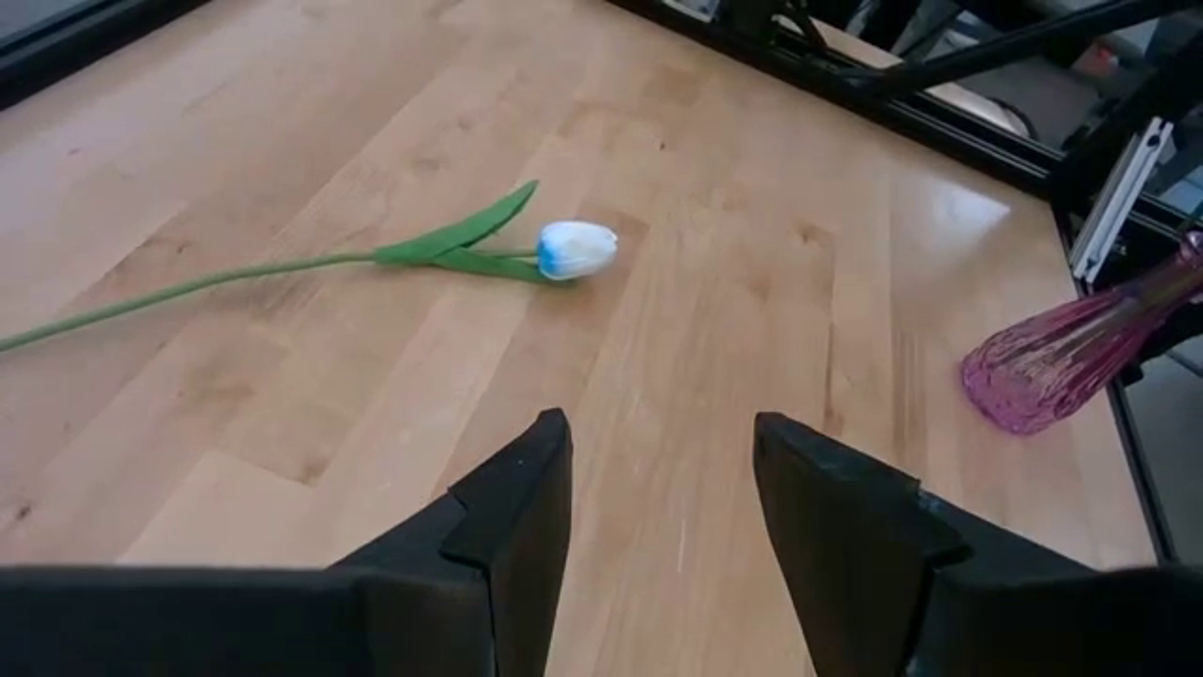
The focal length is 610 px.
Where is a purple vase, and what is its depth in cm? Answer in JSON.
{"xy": [1046, 363], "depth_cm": 37.8}
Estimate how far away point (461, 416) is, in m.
0.302
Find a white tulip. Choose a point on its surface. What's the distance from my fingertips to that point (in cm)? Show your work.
Where the fingertips would meet: pixel (663, 452), depth ~ 11.0 cm
White tulip: pixel (578, 245), depth ~ 34.6 cm
Forward = object depth - fingertip depth = 34.6 - 11.0 = 23.6 cm
Right of the fingertips ~ -2.6 cm
Down from the fingertips ~ -7.6 cm
Straight-line distance = sqrt(forward**2 + right**2 + down**2) = sqrt(23.6**2 + (-2.6)**2 + (-7.6)**2) = 24.9 cm
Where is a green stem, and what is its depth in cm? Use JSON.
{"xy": [290, 266], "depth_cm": 32.0}
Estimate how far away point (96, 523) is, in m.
0.232
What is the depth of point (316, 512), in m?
0.257
